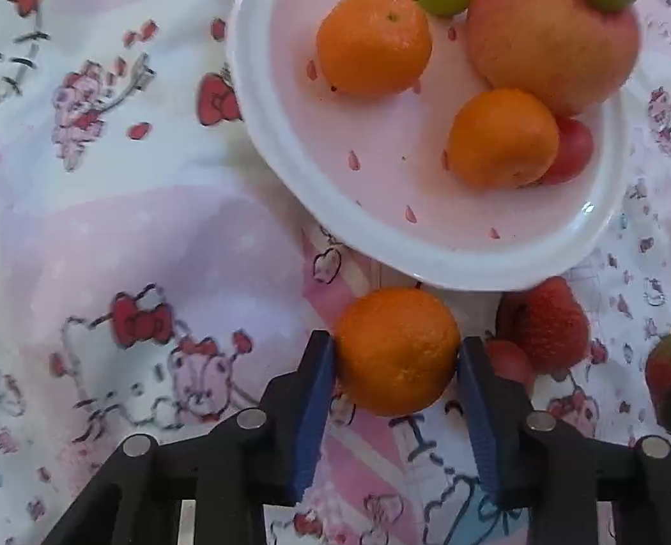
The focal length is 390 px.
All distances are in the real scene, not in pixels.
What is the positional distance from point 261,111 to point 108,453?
0.136 metres

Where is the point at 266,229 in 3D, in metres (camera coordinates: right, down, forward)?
(-0.023, -0.014, 0.131)

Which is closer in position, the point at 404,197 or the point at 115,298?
the point at 115,298

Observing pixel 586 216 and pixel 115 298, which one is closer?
pixel 115 298

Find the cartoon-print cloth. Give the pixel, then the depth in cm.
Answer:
(73, 195), 11.4 cm

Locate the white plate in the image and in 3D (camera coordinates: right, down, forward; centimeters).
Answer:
[257, 104], at (-2.7, -5.3, 11.8)

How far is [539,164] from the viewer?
13.0 centimetres

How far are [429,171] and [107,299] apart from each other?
0.430 ft

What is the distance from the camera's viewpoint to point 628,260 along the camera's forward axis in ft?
0.557

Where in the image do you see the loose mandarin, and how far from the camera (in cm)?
(397, 347), 11.1 cm

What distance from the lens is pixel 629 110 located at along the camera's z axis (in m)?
0.171

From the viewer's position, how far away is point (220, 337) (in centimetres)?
13.2

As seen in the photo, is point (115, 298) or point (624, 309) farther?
point (624, 309)

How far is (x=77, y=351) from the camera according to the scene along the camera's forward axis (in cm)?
10.9

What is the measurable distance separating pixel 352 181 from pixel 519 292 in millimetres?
78

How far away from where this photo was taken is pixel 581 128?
145mm

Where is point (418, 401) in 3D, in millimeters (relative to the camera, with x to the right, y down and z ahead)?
(24, 40, 115)

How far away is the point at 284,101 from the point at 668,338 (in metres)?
0.168

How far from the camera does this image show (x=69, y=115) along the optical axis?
12.1 centimetres

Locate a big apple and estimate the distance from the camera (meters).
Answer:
(547, 28), 0.107 meters

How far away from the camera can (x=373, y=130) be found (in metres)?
0.150
